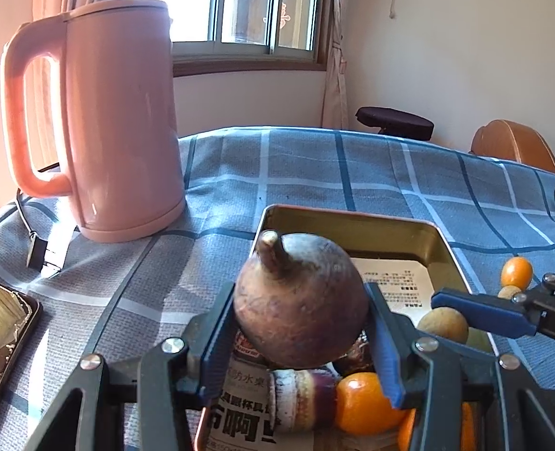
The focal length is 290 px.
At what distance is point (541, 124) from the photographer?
5.043ft

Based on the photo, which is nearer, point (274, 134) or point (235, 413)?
point (235, 413)

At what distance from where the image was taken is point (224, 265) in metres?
0.242

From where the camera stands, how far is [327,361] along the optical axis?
0.298 feet

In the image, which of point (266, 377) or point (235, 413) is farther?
point (266, 377)

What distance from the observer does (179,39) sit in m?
1.053

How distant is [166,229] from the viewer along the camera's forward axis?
0.937ft

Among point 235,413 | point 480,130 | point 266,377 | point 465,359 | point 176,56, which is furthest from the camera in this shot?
point 480,130

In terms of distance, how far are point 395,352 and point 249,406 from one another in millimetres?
102

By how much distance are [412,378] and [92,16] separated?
0.972 feet

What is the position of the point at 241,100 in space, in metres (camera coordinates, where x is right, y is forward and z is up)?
(-0.199, 1.445, 0.664)

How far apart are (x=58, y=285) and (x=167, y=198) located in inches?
5.63

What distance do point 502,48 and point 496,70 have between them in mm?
208

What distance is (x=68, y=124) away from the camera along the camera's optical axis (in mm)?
199

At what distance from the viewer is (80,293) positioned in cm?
19.3

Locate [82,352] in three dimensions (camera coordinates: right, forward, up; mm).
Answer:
(-129, 145, -83)

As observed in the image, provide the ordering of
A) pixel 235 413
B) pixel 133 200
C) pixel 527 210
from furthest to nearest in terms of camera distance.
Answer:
pixel 527 210 > pixel 133 200 > pixel 235 413

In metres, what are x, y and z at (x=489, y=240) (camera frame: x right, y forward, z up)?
(0.259, 0.289, -0.022)

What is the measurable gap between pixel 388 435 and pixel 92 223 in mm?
299

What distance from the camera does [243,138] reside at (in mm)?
381

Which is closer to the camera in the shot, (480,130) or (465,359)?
(465,359)

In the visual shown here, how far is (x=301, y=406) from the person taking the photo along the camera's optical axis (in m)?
0.114

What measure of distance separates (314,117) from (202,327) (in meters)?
2.341
